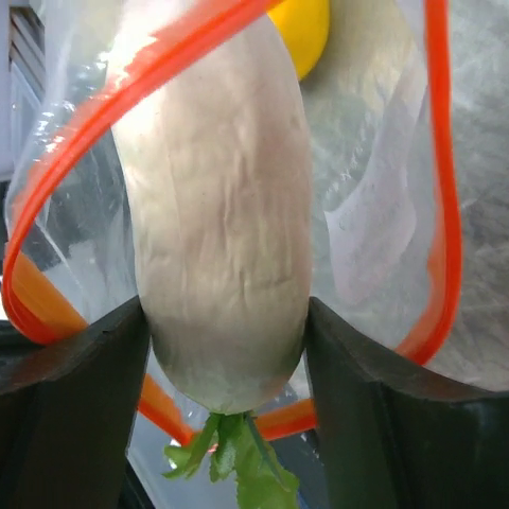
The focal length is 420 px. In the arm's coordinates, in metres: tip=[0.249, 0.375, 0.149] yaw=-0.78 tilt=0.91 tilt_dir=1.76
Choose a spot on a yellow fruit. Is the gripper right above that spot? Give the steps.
Yellow fruit: pixel (301, 20)
Spot straight below the gripper: (406, 220)
Gap right in the picture: about -0.049 m
Gap up in the picture: about 0.099 m
Picture right, in the arm's axes = (cos(yaw), sin(yaw)) = (cos(-0.78), sin(-0.78)) = (0.711, -0.703)
Picture up, in the arm's axes = (-sin(yaw), cos(yaw)) = (0.703, 0.711)
Move = gap right * picture right + gap up * picture up = -0.049 * (0.711, -0.703) + 0.099 * (0.703, 0.711) = (0.035, 0.105) m
New position = tip + move = (0.249, 0.375) + (0.035, 0.105) = (0.284, 0.480) m
Length of the move = sqrt(0.035^2 + 0.105^2) = 0.111 m
Lined up (within 0.02 m)? 0.111 >= 0.02, so no
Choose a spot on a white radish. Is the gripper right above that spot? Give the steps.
White radish: pixel (214, 147)
Spot straight below the gripper: (406, 220)
Gap right in the picture: about 0.024 m (measured in the arm's xy plane; from this camera angle, the point appears left of the landing spot)
Gap up in the picture: about 0.061 m
Picture right, in the arm's axes = (cos(yaw), sin(yaw)) = (cos(-0.78), sin(-0.78)) = (0.711, -0.703)
Picture up, in the arm's axes = (-sin(yaw), cos(yaw)) = (0.703, 0.711)
Move = gap right * picture right + gap up * picture up = 0.024 * (0.711, -0.703) + 0.061 * (0.703, 0.711) = (0.060, 0.026) m
New position = tip + move = (0.249, 0.375) + (0.060, 0.026) = (0.309, 0.401) m
Length of the move = sqrt(0.060^2 + 0.026^2) = 0.065 m
Lined up (within 0.02 m)? 0.065 >= 0.02, so no
